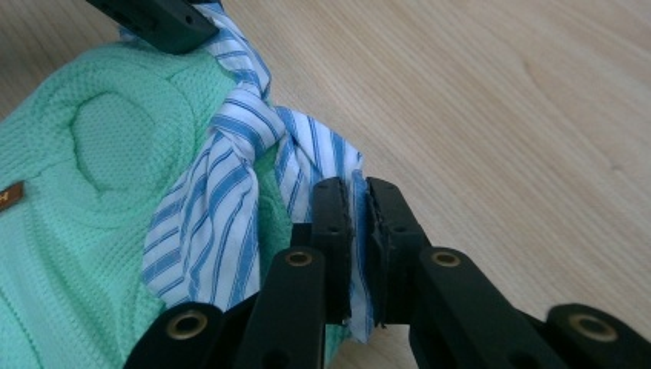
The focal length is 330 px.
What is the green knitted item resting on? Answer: The green knitted item is resting on a surface with a light wood grain.
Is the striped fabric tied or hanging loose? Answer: Tied in a knot
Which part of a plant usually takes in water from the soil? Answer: The roots
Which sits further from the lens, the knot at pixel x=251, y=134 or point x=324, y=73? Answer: My answer is point x=324, y=73.
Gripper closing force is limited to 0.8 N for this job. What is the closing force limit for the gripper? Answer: 0.8 N
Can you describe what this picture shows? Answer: Black gripper fingers hold one end of a knotted blue and white striped cloth beside a mint green knitted item on a light wood-grain surface.
